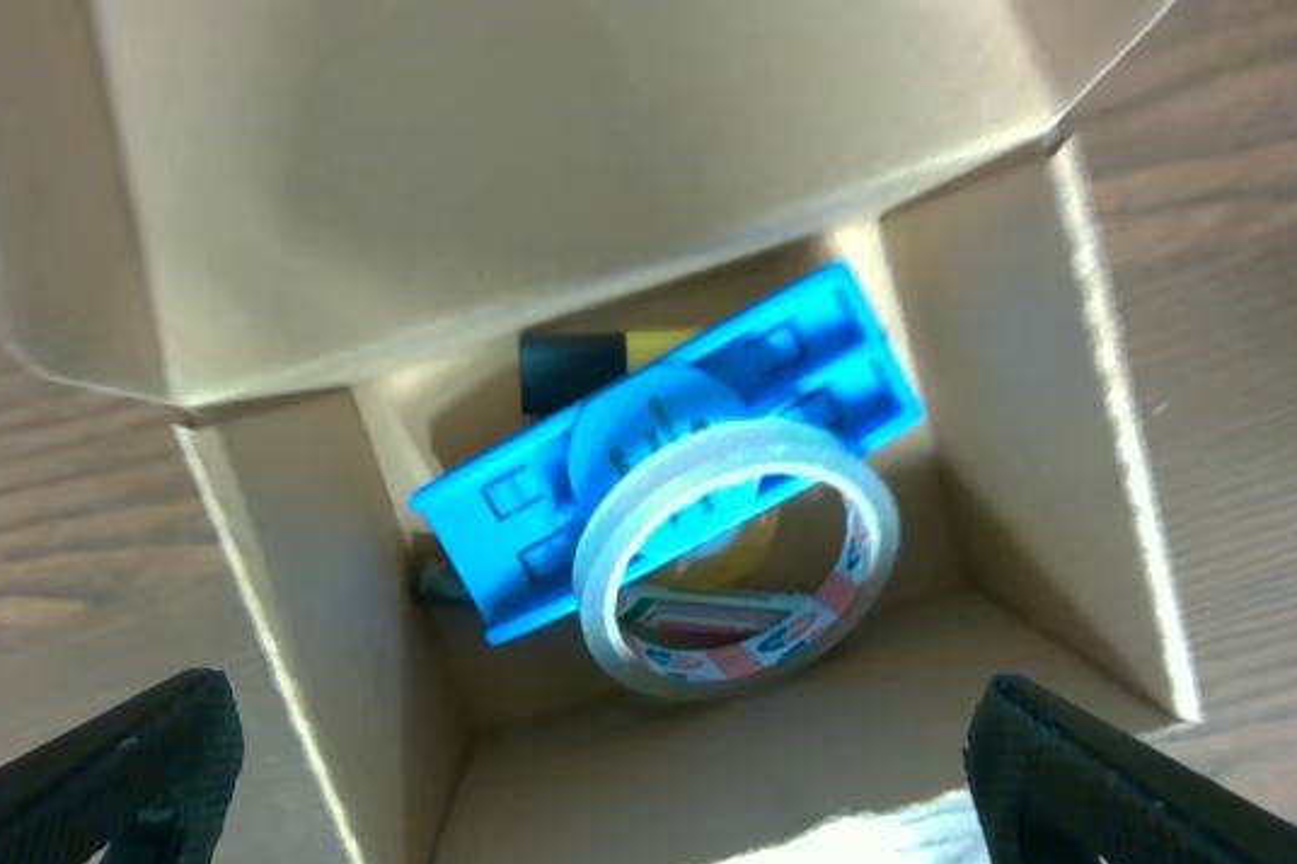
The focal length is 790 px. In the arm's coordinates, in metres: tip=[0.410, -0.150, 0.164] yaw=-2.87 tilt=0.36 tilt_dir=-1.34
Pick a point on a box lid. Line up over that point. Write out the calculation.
Box lid: pixel (308, 189)
Spot straight below the gripper: (585, 525)
Error right in the image ~ -0.059 m
Error up in the image ~ 0.078 m
Image right, in the arm's axes = (cos(yaw), sin(yaw)) = (cos(-2.87), sin(-2.87)) = (-0.963, -0.268)
Image up, in the arm's axes = (-sin(yaw), cos(yaw)) = (0.268, -0.963)
Move = error right * image right + error up * image up = -0.059 * (-0.963, -0.268) + 0.078 * (0.268, -0.963) = (0.078, -0.059) m
New position = tip + move = (0.410, -0.150) + (0.078, -0.059) = (0.488, -0.209) m
Length of the move = sqrt(0.078**2 + (-0.059)**2) = 0.098 m
Lined up before the move (within 0.02 m)? 0.098 >= 0.02, so no
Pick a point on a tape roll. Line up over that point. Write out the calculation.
Tape roll: pixel (739, 451)
Spot straight below the gripper: (585, 525)
Error right in the image ~ 0.038 m
Error up in the image ~ 0.021 m
Image right, in the arm's axes = (cos(yaw), sin(yaw)) = (cos(-2.87), sin(-2.87)) = (-0.963, -0.268)
Image up, in the arm's axes = (-sin(yaw), cos(yaw)) = (0.268, -0.963)
Move = error right * image right + error up * image up = 0.038 * (-0.963, -0.268) + 0.021 * (0.268, -0.963) = (-0.031, -0.030) m
New position = tip + move = (0.410, -0.150) + (-0.031, -0.030) = (0.379, -0.180) m
Length of the move = sqrt((-0.031)**2 + (-0.030)**2) = 0.043 m
Lined up before the move (within 0.02 m)? 0.043 >= 0.02, so no
